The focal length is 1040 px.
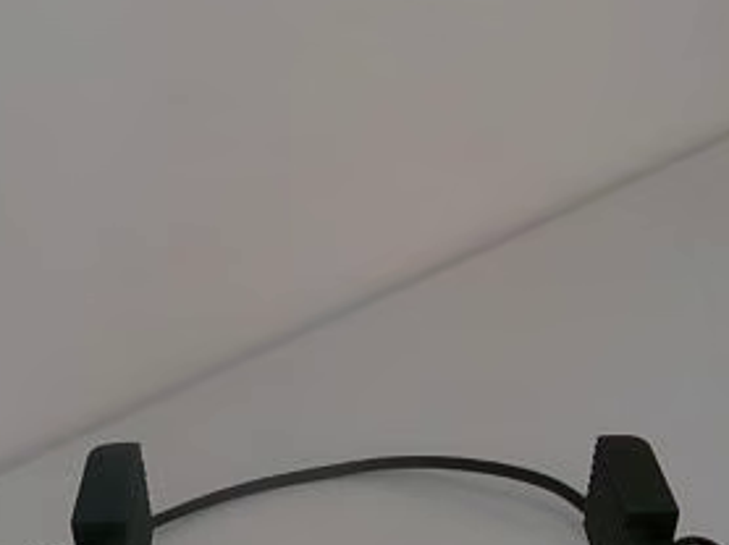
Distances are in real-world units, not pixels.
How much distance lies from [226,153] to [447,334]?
133mm

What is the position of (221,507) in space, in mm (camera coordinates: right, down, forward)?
(-59, 96, 415)

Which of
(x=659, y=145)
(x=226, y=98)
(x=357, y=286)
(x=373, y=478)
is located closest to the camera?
(x=373, y=478)

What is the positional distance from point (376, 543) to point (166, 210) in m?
0.186

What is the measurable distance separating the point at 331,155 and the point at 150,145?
9.4 cm

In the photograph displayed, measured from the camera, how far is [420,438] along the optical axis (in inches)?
16.77

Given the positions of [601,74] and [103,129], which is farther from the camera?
[601,74]

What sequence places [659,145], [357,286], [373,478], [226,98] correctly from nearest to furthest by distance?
[373,478] → [226,98] → [357,286] → [659,145]

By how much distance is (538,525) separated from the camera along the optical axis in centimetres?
36.0

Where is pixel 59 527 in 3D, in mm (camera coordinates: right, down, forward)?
(-133, 111, 435)

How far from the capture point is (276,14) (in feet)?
1.564

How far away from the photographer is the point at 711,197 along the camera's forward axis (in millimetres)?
583

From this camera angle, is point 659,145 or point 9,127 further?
point 659,145

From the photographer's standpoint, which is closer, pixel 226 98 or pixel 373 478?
pixel 373 478

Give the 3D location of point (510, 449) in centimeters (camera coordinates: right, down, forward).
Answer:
(5.7, 7.0, 40.4)

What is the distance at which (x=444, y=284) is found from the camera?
541mm

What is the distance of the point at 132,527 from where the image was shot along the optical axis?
157mm

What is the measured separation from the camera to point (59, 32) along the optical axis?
0.425 m

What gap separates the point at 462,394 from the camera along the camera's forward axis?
448 millimetres

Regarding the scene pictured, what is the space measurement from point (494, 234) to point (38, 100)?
0.858 feet

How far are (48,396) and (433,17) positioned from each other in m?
0.261

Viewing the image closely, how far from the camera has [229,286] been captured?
49.7cm

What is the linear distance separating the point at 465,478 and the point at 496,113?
233 millimetres
